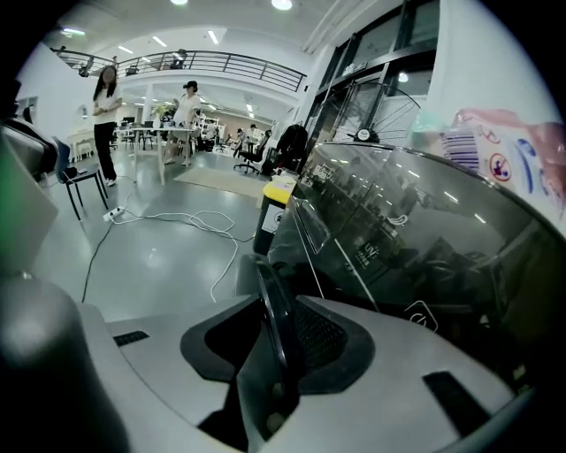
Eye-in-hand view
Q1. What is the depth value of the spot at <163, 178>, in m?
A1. 1.437 meters

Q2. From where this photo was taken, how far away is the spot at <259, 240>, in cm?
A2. 104.3 centimeters

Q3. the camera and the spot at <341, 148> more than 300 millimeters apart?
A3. No

